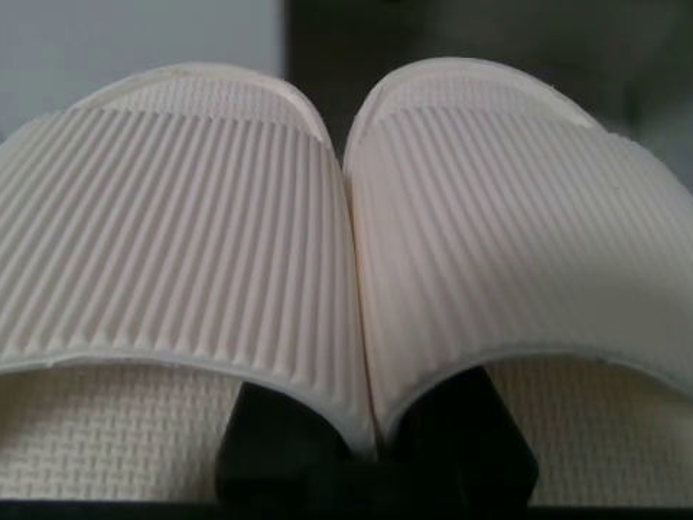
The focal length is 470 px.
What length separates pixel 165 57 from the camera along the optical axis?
0.281m

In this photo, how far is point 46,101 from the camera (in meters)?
0.350

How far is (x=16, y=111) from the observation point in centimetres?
37.2

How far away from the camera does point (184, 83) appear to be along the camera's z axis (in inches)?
5.98

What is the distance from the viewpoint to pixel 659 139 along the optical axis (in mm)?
385
